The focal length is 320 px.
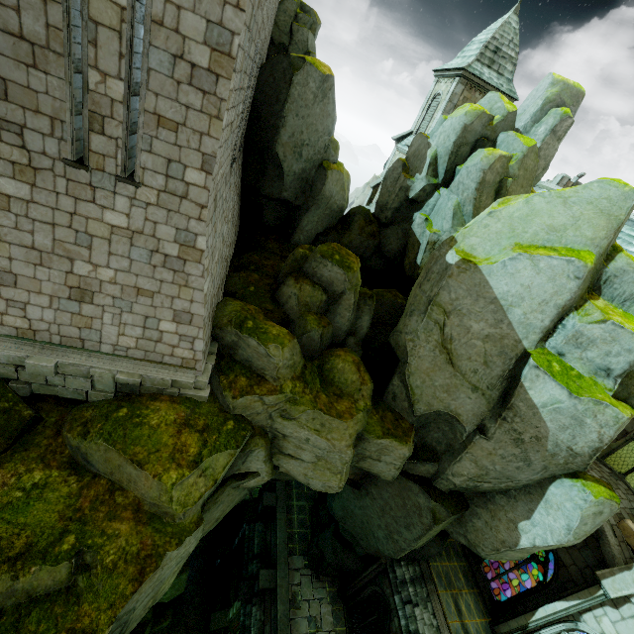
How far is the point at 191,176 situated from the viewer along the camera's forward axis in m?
6.96

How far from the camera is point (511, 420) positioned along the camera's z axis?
984 cm

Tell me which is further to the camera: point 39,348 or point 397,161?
point 397,161

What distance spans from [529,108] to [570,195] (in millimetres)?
11443

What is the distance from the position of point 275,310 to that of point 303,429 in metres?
4.63

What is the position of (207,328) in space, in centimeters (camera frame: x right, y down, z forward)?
(-328, 34, 950)

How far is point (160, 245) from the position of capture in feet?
24.8

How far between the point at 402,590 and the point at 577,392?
44.5 ft

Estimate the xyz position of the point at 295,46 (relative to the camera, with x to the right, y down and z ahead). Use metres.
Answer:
(-1.16, -14.70, 17.20)

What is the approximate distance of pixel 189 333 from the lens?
8.70 metres

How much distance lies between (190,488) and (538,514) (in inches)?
430

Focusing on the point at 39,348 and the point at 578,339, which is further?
the point at 578,339

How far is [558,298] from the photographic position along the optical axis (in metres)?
9.24

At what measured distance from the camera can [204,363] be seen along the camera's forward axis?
31.2 ft

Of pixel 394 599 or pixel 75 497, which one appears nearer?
pixel 75 497

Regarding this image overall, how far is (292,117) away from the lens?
14.2 meters

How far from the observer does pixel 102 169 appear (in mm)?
6691

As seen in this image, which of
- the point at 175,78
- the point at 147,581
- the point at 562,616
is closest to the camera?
the point at 175,78

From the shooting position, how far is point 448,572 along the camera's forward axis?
15703 millimetres

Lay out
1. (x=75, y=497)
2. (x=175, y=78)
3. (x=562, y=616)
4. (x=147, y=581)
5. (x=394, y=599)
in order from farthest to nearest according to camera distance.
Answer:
(x=394, y=599) → (x=562, y=616) → (x=75, y=497) → (x=147, y=581) → (x=175, y=78)

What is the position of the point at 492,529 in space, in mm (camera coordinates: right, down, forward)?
(6414, 7750, 11562)

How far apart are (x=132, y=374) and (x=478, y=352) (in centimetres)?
1049

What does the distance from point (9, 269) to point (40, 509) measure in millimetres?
5294
